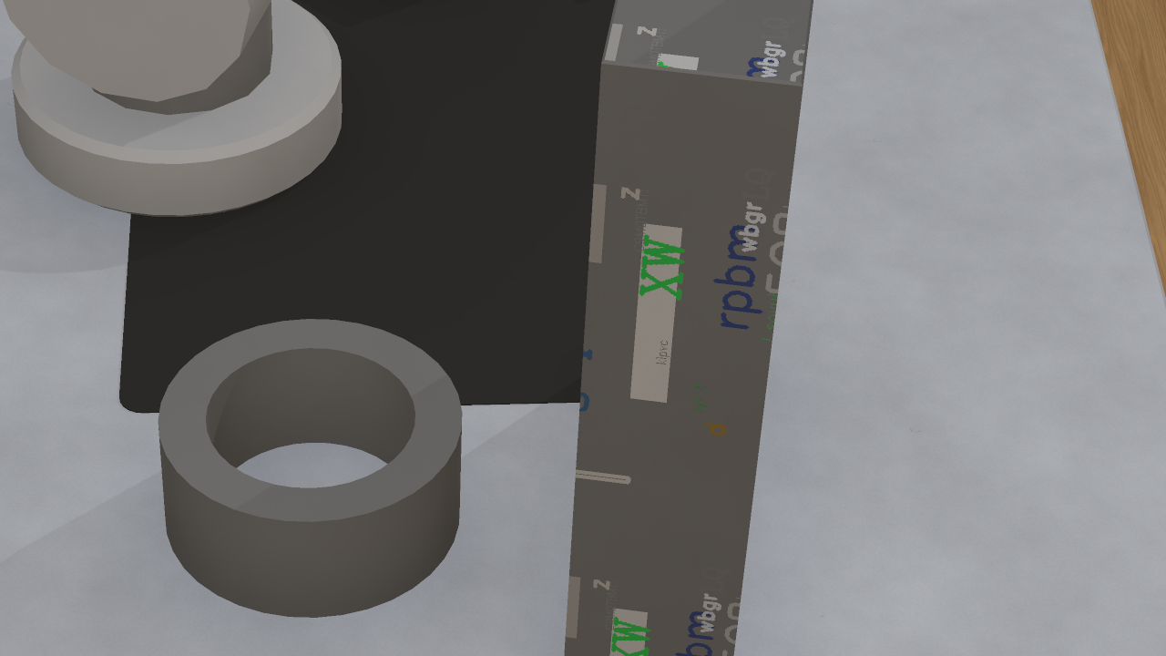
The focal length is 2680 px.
distance from camera to point (485, 291), in cm?
Answer:
110.8 centimeters
Estimate how far from the lens point (557, 544) is. Measure in cm.
Answer:
99.8 centimeters
does point (76, 170) sit closer to the lens than point (439, 542) does
Answer:
No
For this image, determine the depth of point (843, 578). Measure in cm.
Answer:
99.1 centimeters
distance camera point (92, 556)
Measure in cm.
Answer:
98.1 centimeters
Estimate the camera's range to point (951, 555). Measure in cm.
Answer:
100.3 centimeters
